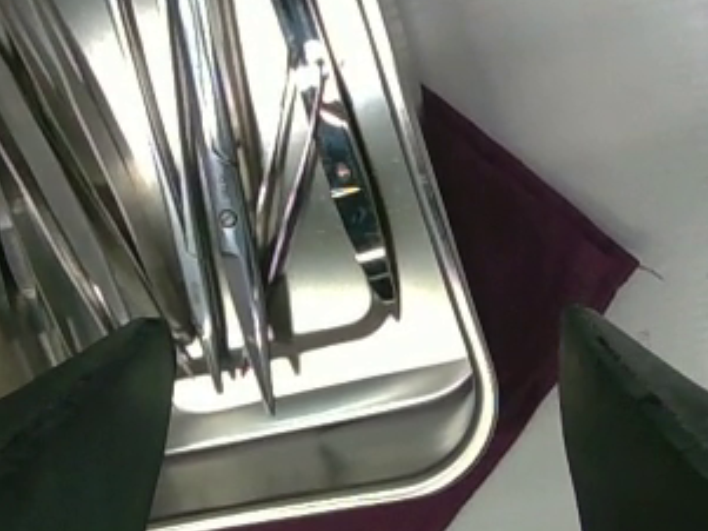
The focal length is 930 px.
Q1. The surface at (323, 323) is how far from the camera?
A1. Somewhere near 28.2 cm.

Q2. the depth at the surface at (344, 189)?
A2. That's 26.5 cm.

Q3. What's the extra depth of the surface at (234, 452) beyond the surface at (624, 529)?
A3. By about 18.7 cm.

